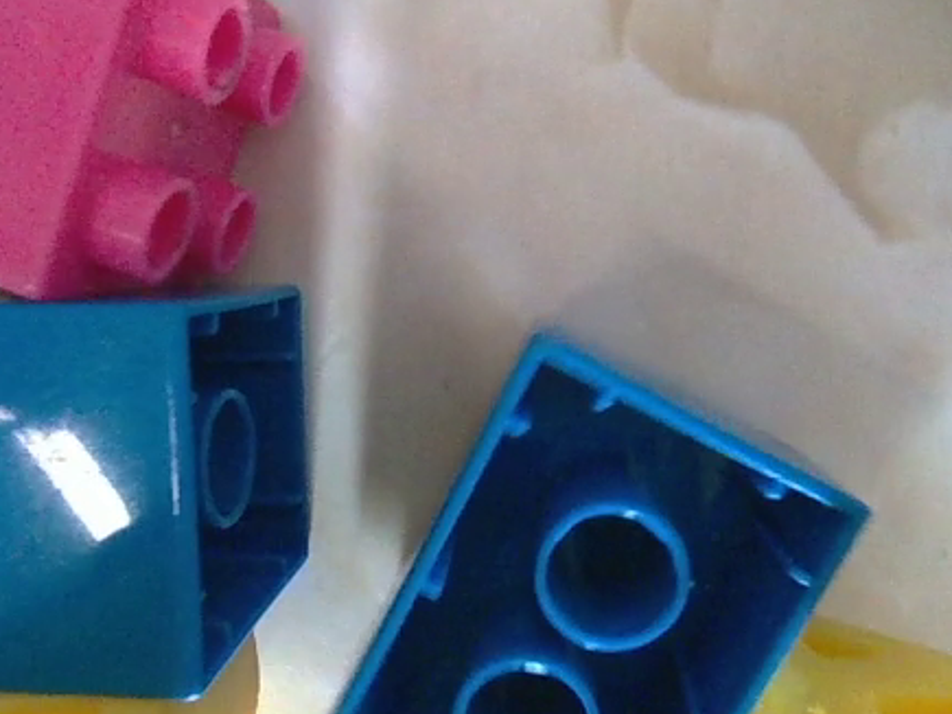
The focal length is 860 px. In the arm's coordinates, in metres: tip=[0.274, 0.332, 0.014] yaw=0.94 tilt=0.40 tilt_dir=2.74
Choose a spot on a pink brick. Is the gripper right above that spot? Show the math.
Pink brick: pixel (68, 66)
Where the gripper would land: (489, 647)
Error right in the image ≈ -0.030 m
Error up in the image ≈ 0.056 m
Image right, in the arm's axes = (cos(yaw), sin(yaw)) = (cos(0.94), sin(0.94)) = (0.590, 0.808)
Image up, in the arm's axes = (-sin(yaw), cos(yaw)) = (-0.808, 0.590)
Move = error right * image right + error up * image up = -0.030 * (0.590, 0.808) + 0.056 * (-0.808, 0.590) = (-0.063, 0.009) m
Target = tip + move = (0.274, 0.332) + (-0.063, 0.009) = (0.211, 0.341) m
Distance to move = sqrt((-0.063)^2 + 0.009^2) = 0.064 m
Lined up (within 0.02 m)? 0.064 >= 0.02, so no
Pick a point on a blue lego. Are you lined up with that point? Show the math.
Blue lego: pixel (627, 563)
Where the gripper would land: (489, 647)
Error right in the image ≈ 0.013 m
Error up in the image ≈ 0.012 m
Image right, in the arm's axes = (cos(yaw), sin(yaw)) = (cos(0.94), sin(0.94)) = (0.590, 0.808)
Image up, in the arm's axes = (-sin(yaw), cos(yaw)) = (-0.808, 0.590)
Move = error right * image right + error up * image up = 0.013 * (0.590, 0.808) + 0.012 * (-0.808, 0.590) = (-0.002, 0.018) m
Target = tip + move = (0.274, 0.332) + (-0.002, 0.018) = (0.272, 0.350) m
Distance to move = sqrt((-0.002)^2 + 0.018^2) = 0.018 m
Lined up (within 0.02 m)? 0.018 < 0.02, so yes
